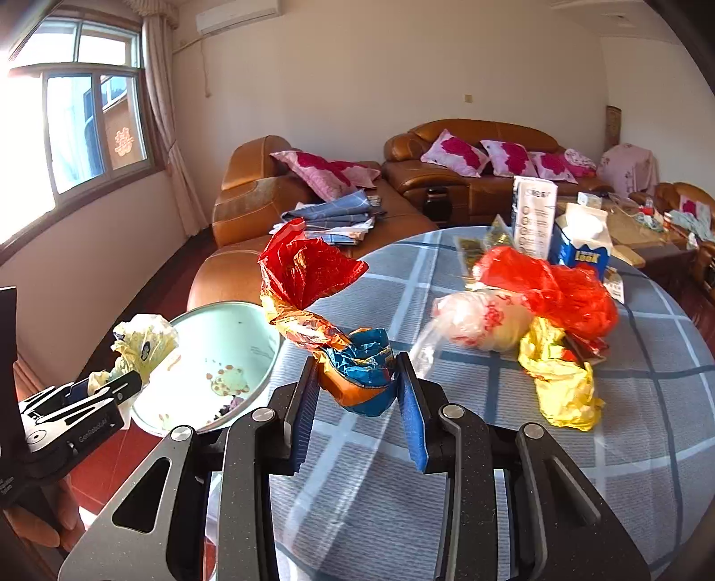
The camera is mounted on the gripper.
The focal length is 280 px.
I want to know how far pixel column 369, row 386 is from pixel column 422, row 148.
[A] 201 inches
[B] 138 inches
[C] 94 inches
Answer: [C] 94 inches
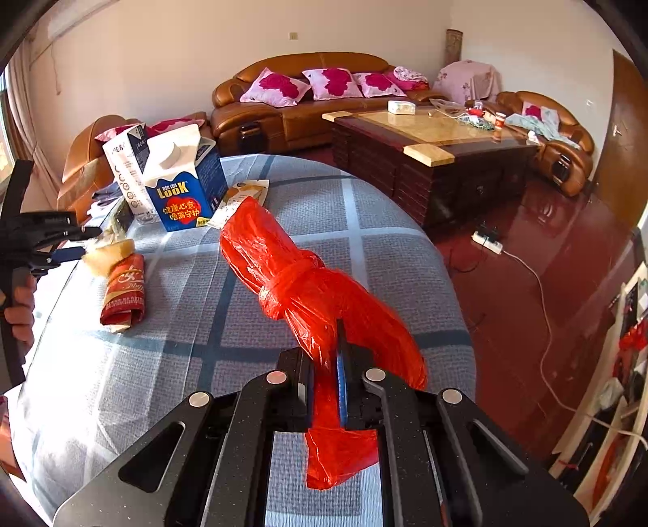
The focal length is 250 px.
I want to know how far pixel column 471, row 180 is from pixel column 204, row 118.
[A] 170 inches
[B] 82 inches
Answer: [B] 82 inches
